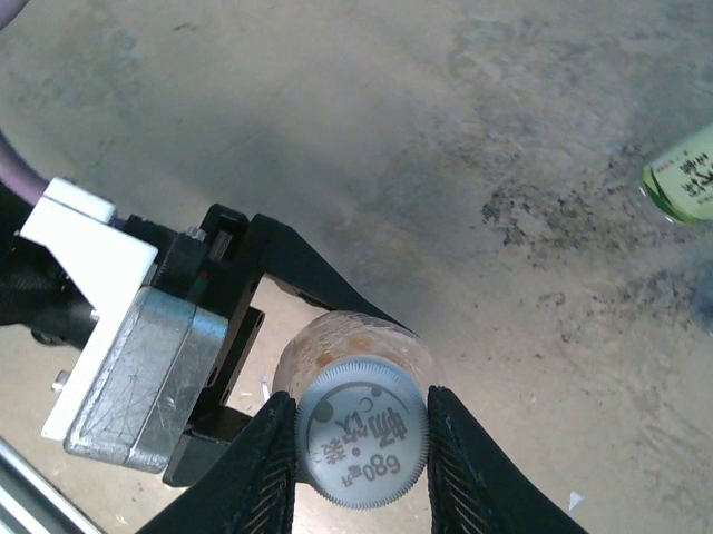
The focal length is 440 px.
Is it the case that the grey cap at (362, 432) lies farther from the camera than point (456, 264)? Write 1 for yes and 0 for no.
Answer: 0
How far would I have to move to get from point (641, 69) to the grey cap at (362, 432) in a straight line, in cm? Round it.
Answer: 44 centimeters.
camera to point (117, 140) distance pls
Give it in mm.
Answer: 391 millimeters.
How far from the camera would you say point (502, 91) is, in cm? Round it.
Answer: 38 centimeters.
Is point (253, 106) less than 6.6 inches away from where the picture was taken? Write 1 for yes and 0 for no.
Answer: 0
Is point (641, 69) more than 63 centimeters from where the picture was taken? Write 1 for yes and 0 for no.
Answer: 0
